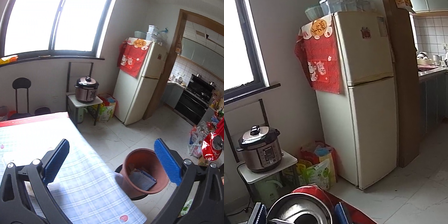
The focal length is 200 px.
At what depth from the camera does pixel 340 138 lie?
62.53 inches

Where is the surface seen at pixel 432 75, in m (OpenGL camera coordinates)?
(1.160, 0.489, -2.189)

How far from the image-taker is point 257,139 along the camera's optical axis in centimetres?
116.4

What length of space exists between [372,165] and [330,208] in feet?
5.022

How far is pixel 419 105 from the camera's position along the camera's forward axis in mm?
1827

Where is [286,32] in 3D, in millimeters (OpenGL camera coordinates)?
(-393, 699, -1601)

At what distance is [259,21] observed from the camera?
56.99 inches

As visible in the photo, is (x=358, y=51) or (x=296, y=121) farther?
(x=296, y=121)

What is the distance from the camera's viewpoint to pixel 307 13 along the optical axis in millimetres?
1463

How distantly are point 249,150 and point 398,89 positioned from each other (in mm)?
1248

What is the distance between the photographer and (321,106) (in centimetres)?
166.9

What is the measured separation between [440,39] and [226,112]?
128.73 inches

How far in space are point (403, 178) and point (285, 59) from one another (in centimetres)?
145.3

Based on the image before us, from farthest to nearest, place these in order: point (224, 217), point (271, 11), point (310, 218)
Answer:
1. point (271, 11)
2. point (224, 217)
3. point (310, 218)

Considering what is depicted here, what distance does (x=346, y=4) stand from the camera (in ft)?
4.220

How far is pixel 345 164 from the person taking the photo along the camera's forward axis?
5.363 ft

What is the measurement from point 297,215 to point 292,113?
5.481 feet

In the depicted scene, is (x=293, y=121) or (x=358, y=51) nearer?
(x=358, y=51)

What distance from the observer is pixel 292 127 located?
5.710ft

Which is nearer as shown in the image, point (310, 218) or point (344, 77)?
point (310, 218)

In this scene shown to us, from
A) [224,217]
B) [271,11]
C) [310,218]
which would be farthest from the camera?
[271,11]

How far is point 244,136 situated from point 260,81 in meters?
0.597

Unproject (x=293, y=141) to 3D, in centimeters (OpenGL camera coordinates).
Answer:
(-38.5, -26.3, -176.2)
